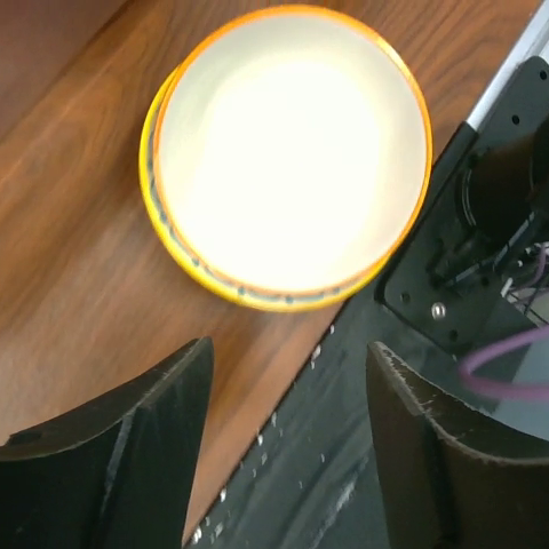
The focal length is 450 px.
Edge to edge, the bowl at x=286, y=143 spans 11 cm.
